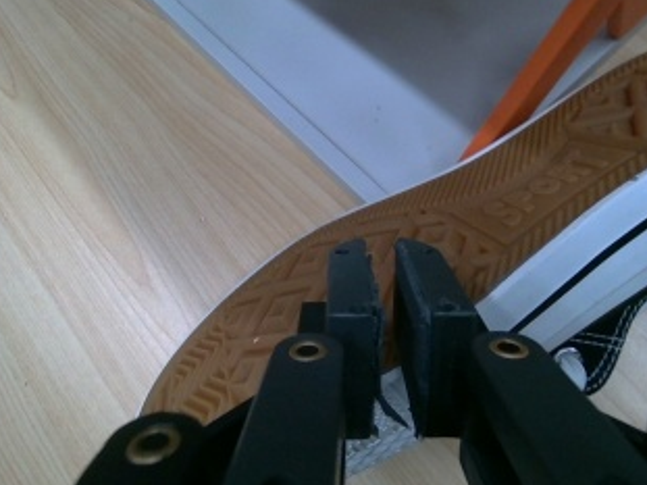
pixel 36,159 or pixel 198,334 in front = pixel 198,334
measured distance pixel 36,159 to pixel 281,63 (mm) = 138
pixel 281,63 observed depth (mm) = 229
